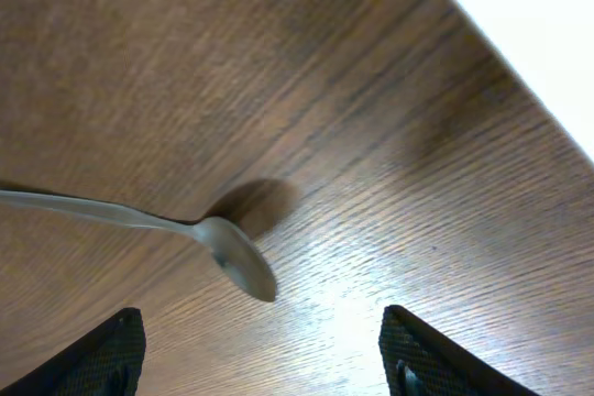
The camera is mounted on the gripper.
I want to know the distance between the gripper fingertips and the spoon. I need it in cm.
3.5 centimeters
